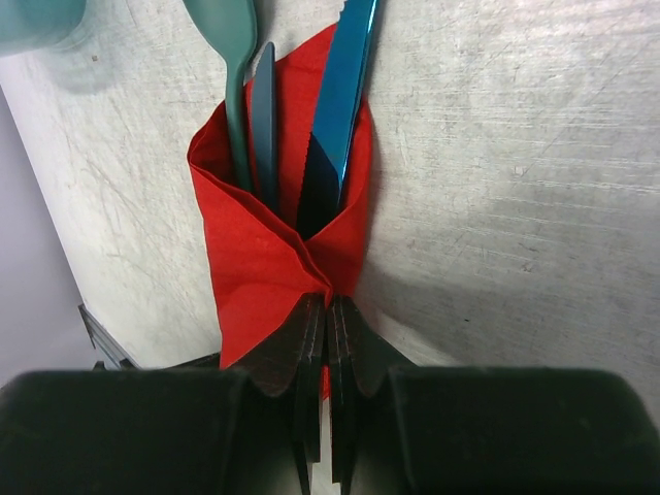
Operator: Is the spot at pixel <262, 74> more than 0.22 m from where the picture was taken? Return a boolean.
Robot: False
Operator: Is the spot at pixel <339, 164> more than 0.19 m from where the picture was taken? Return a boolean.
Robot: False
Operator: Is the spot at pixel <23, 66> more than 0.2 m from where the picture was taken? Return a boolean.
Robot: True
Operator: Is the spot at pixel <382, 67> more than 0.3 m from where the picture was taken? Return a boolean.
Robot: False
